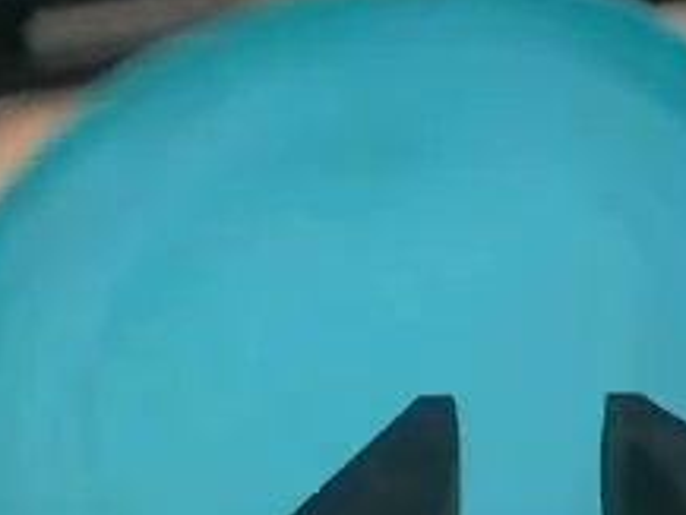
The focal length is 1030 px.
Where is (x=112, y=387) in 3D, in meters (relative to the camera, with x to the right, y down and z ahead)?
(-0.066, 0.038, 0.305)

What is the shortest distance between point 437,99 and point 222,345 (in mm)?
102

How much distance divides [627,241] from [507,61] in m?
0.072

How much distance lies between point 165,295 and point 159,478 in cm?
6.1

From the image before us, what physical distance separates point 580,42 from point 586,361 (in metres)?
0.097

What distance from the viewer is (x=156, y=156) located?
33.9 centimetres

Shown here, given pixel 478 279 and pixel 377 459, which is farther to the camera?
pixel 478 279

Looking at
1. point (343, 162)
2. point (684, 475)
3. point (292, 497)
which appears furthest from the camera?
point (343, 162)

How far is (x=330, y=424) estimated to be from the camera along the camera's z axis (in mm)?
282

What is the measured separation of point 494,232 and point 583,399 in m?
0.063

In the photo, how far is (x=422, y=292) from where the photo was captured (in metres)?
0.300

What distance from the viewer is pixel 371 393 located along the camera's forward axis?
284 millimetres

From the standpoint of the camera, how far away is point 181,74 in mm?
343

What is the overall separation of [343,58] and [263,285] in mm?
79

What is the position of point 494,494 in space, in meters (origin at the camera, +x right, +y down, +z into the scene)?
(0.038, 0.059, 0.252)

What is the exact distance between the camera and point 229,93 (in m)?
0.343

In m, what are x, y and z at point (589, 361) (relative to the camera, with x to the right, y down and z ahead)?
(0.065, 0.027, 0.265)

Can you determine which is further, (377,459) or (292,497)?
(292,497)

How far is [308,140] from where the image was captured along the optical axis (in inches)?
13.30

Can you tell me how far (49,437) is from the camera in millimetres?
293

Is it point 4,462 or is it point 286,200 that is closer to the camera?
point 4,462

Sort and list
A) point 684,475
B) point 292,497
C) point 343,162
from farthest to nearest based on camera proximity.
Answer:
point 343,162
point 292,497
point 684,475

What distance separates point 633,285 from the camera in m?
0.270
